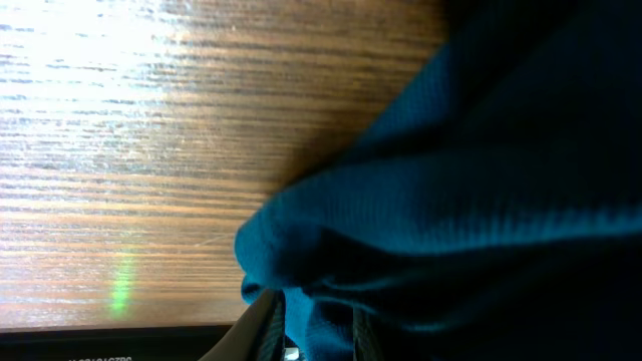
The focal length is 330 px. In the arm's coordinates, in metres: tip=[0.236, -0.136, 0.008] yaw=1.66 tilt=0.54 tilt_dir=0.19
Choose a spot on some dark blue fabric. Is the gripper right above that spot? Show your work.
Dark blue fabric: pixel (459, 232)
Spot straight below the gripper: (318, 288)
Offset right in the picture ≈ 0.029 m
Offset up in the picture ≈ 0.037 m
Picture right, in the arm's axes = (cos(yaw), sin(yaw)) = (cos(1.66), sin(1.66)) = (-0.089, 0.996)
Picture up, in the arm's axes = (-sin(yaw), cos(yaw)) = (-0.996, -0.089)
Move = offset right · picture right + offset up · picture up = 0.029 · (-0.089, 0.996) + 0.037 · (-0.996, -0.089) = (-0.039, 0.026) m
Goal = tip + move = (0.236, -0.136) + (-0.039, 0.026) = (0.197, -0.110) m
Length of the move = √((-0.039)² + 0.026²) = 0.047 m
Lined up (within 0.02 m)? 0.047 ≥ 0.02, so no
